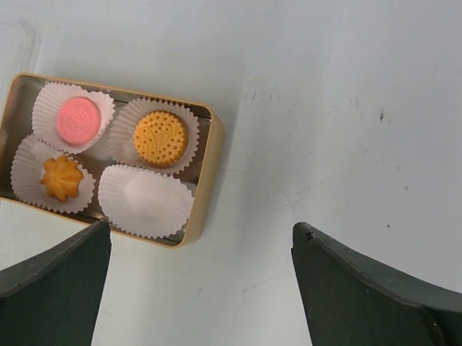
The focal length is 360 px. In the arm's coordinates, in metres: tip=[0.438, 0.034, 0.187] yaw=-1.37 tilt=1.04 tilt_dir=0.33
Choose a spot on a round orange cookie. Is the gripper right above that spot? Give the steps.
Round orange cookie: at (160, 137)
Going straight down, the gripper lands at: (245, 233)
Error right in the image ≈ -0.070 m
Error up in the image ≈ 0.083 m
Image right, in the arm's axes = (cos(yaw), sin(yaw)) = (cos(-1.37), sin(-1.37)) = (0.199, -0.980)
Image up, in the arm's axes = (-sin(yaw), cos(yaw)) = (0.980, 0.199)
Move = error right × image right + error up × image up = -0.070 × (0.199, -0.980) + 0.083 × (0.980, 0.199) = (0.067, 0.085) m
New position = tip + move = (0.438, 0.034) + (0.067, 0.085) = (0.505, 0.119) m
Distance to move = √(0.067² + 0.085²) = 0.108 m
Lined up (within 0.02 m)? 0.108 ≥ 0.02, so no
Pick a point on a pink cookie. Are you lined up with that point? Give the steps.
Pink cookie: at (79, 117)
Going straight down, the gripper lands at: (245, 233)
Error right in the image ≈ -0.152 m
Error up in the image ≈ 0.110 m
Image right, in the arm's axes = (cos(yaw), sin(yaw)) = (cos(-1.37), sin(-1.37)) = (0.199, -0.980)
Image up, in the arm's axes = (-sin(yaw), cos(yaw)) = (0.980, 0.199)
Move = error right × image right + error up × image up = -0.152 × (0.199, -0.980) + 0.110 × (0.980, 0.199) = (0.078, 0.171) m
New position = tip + move = (0.438, 0.034) + (0.078, 0.171) = (0.516, 0.205) m
Distance to move = √(0.078² + 0.171²) = 0.188 m
Lined up (within 0.02 m)? 0.188 ≥ 0.02, so no
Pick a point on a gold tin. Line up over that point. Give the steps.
Gold tin: at (197, 176)
Going straight down, the gripper lands at: (245, 233)
Error right in the image ≈ -0.036 m
Error up in the image ≈ 0.046 m
Image right, in the arm's axes = (cos(yaw), sin(yaw)) = (cos(-1.37), sin(-1.37)) = (0.199, -0.980)
Image up, in the arm's axes = (-sin(yaw), cos(yaw)) = (0.980, 0.199)
Move = error right × image right + error up × image up = -0.036 × (0.199, -0.980) + 0.046 × (0.980, 0.199) = (0.038, 0.044) m
New position = tip + move = (0.438, 0.034) + (0.038, 0.044) = (0.476, 0.078) m
Distance to move = √(0.038² + 0.044²) = 0.058 m
Lined up to begin with (within 0.02 m)? 0.058 ≥ 0.02, so no
